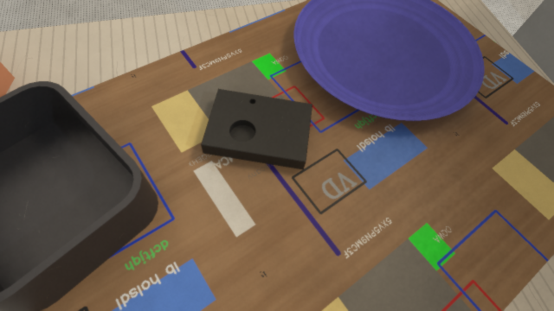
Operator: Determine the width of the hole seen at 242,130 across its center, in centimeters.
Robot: 2.1
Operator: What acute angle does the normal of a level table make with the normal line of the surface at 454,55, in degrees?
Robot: 20
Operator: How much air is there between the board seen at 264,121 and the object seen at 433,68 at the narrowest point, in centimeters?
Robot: 1.9
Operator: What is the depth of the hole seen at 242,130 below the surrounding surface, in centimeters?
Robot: 0.7
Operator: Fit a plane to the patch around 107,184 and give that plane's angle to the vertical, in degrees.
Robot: 90
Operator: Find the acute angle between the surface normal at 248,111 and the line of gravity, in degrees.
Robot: 0
